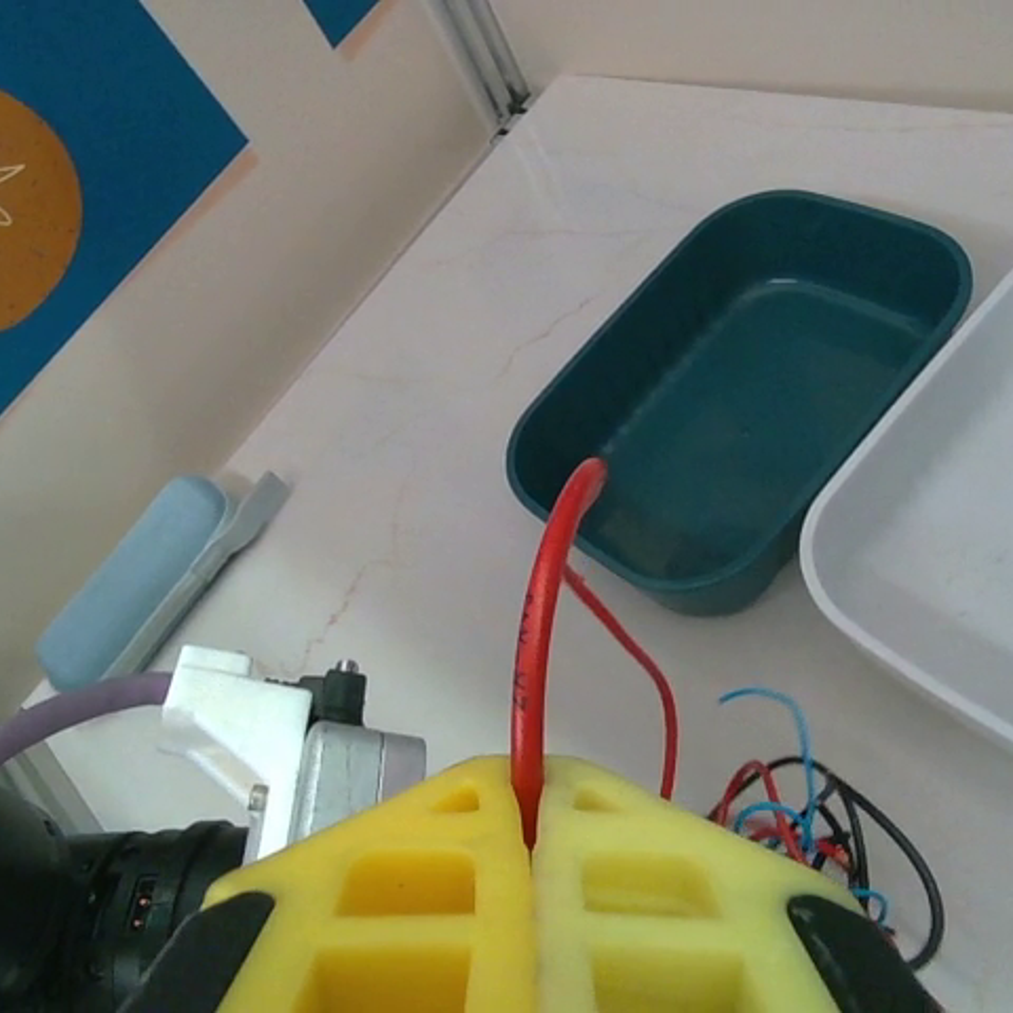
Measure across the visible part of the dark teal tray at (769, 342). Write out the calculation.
True span ≈ 24.0 cm
Edges: (603, 562), (856, 206)
Span in pixels = √((856 − 603)² + (562 − 206)²) = 437 px
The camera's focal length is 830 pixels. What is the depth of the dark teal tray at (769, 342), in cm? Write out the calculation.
Distance from the camera = focal length × true span / span in pixels = 830 × 24.0 / 437 = 45.6 cm
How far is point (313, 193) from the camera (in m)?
0.707
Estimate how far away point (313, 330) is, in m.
0.754
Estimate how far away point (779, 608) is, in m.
0.421
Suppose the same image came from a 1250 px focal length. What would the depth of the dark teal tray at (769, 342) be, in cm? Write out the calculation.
Distance from the camera = focal length × true span / span in pixels = 1250 × 24.0 / 437 = 68.6 cm
